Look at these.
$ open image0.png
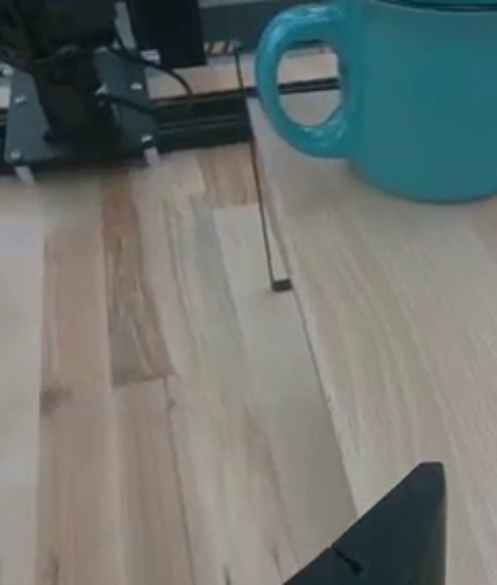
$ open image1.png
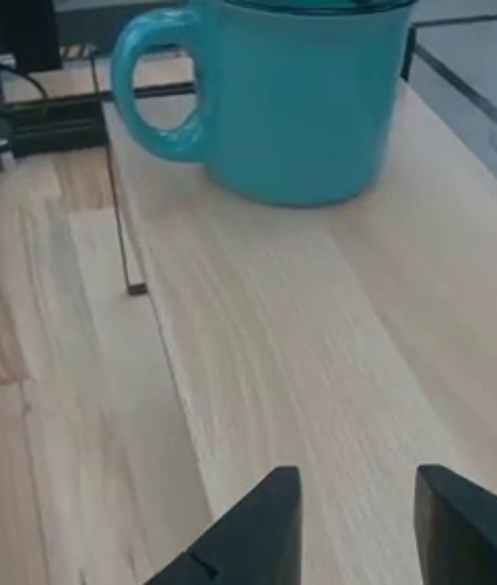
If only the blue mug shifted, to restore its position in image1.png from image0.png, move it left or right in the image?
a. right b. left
b.

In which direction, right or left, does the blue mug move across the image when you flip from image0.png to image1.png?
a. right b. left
b.

